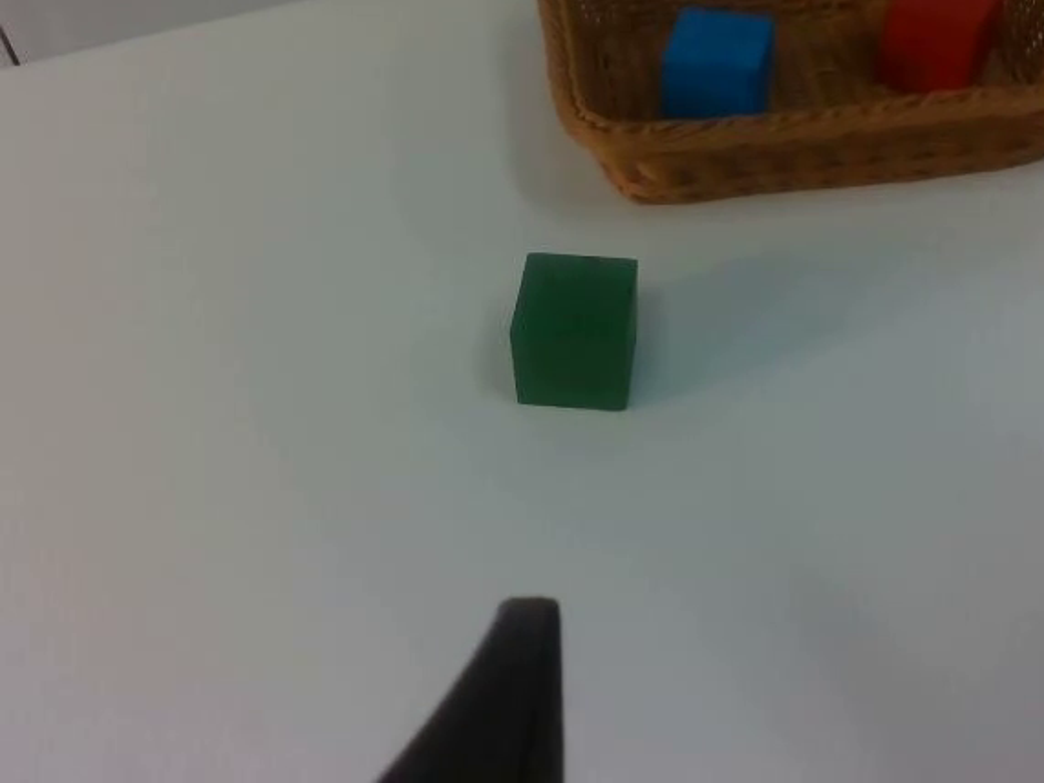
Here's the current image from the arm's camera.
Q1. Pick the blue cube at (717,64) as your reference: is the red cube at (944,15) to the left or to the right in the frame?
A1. right

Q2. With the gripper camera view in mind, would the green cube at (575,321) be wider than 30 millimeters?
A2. yes

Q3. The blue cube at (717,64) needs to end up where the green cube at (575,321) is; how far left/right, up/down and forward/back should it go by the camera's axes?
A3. left: 70 millimeters, down: 131 millimeters, back: 90 millimeters

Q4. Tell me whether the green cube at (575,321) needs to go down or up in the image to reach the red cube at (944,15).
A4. up

